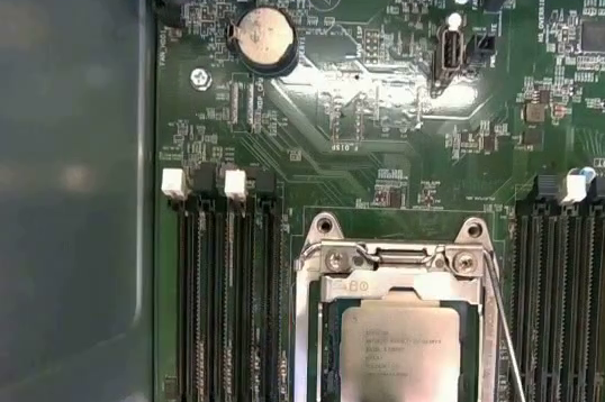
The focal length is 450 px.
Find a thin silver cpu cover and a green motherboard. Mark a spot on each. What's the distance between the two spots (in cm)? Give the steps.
Thin silver cpu cover: pixel (398, 349), depth ≈ 16.0 cm
Green motherboard: pixel (353, 136), depth ≈ 16.4 cm
Gap across the image ≈ 7.9 cm
Depth gap = 16.4 - 16.0 = 0.4 cm
Distance = √(gap across the image² + depth gap²) = √(7.9² + 0.4²) = 7.9 cm
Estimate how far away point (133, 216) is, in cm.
15.2
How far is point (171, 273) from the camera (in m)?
0.162
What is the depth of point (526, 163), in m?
0.167
